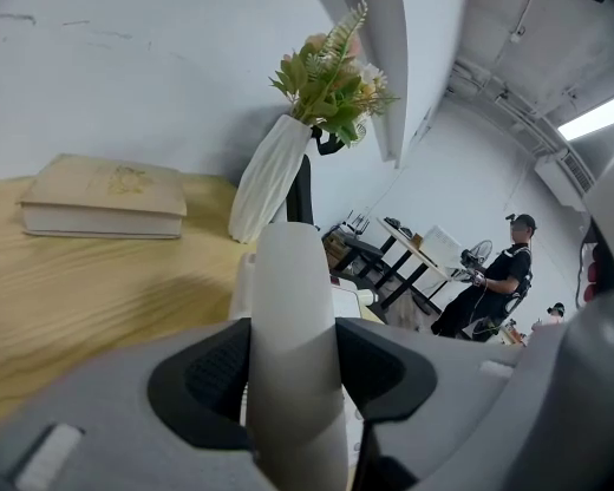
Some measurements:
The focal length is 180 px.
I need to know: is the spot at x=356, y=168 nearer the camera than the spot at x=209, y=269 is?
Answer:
nope
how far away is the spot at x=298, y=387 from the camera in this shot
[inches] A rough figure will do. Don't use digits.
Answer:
three inches
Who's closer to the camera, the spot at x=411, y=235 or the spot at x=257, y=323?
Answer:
the spot at x=257, y=323
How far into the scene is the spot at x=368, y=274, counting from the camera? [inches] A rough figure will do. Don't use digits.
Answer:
one hundred one inches
